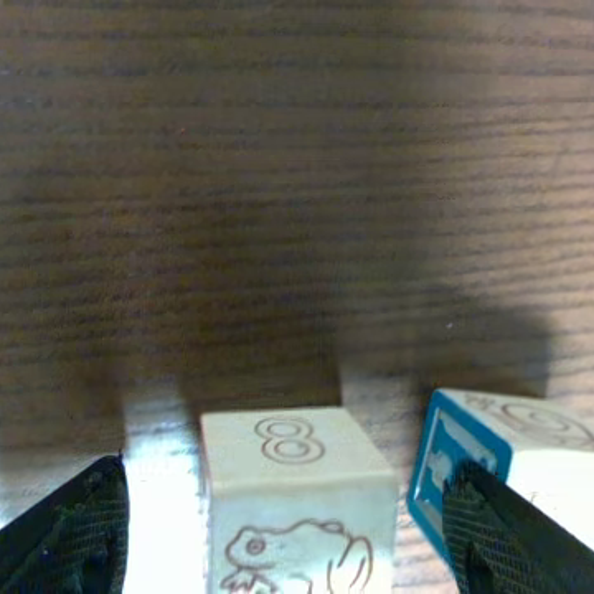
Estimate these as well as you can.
1. Q: lateral offset of the whitish block at (296, 494) from the end effector's fingertips.
Right 2 mm.
